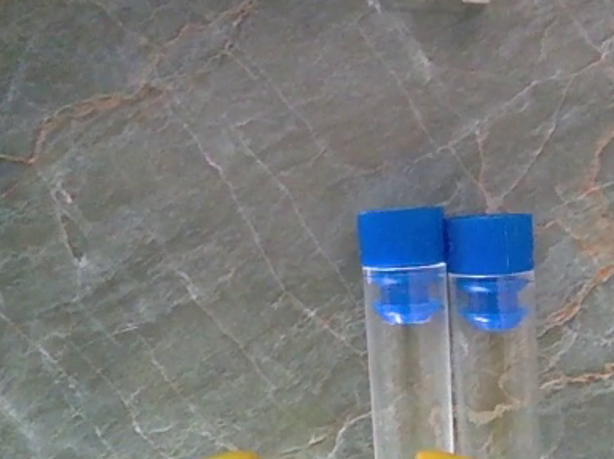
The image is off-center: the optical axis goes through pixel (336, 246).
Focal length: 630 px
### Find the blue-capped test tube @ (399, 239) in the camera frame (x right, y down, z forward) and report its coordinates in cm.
1.1, -0.1, 11.0

